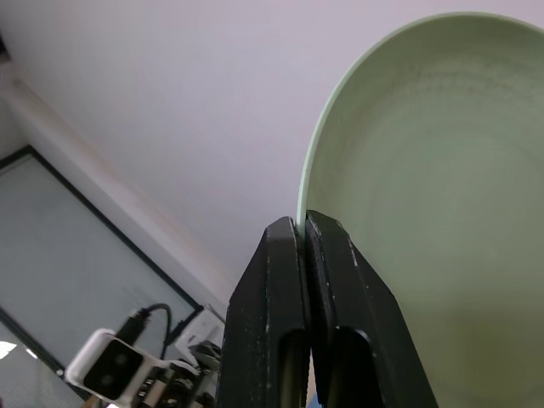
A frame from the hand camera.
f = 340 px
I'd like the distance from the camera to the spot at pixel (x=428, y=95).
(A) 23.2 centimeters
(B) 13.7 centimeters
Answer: B
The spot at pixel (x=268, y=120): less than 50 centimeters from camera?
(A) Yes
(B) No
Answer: B
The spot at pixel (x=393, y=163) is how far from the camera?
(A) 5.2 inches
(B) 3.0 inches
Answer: A
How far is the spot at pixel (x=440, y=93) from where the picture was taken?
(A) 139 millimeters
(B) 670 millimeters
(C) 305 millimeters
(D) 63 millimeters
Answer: A
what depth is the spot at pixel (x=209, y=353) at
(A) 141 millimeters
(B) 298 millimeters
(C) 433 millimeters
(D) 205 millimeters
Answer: B
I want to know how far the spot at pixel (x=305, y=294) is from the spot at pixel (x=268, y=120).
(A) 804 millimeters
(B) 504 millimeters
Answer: A
